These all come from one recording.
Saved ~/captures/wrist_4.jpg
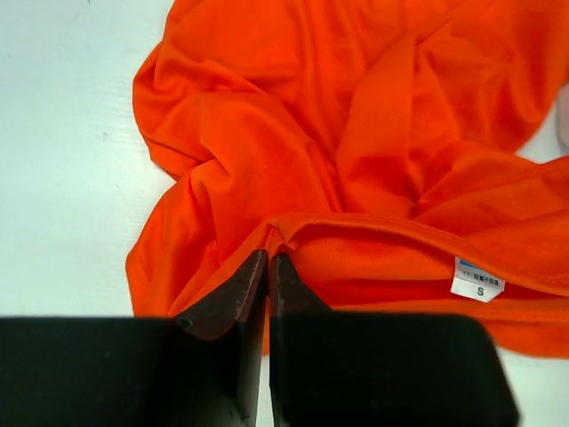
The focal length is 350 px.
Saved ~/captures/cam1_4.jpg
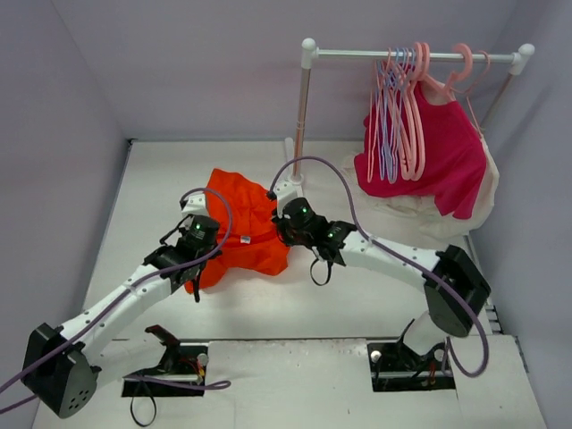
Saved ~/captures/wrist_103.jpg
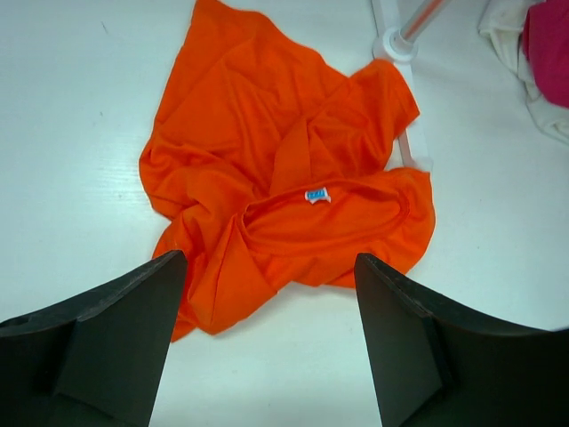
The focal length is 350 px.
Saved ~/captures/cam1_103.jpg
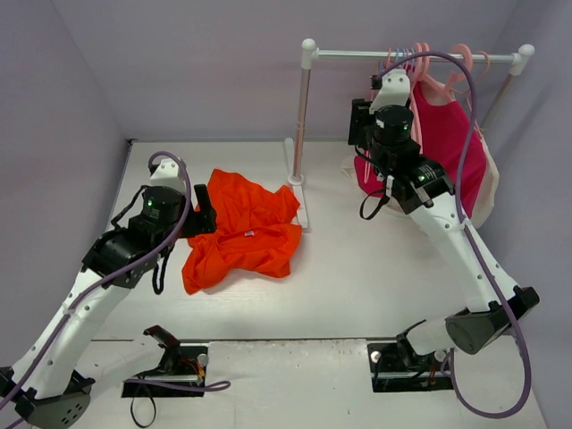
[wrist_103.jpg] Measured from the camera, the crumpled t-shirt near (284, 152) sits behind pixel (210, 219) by 6 cm.
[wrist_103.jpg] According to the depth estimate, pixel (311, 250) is 37 cm from the camera.
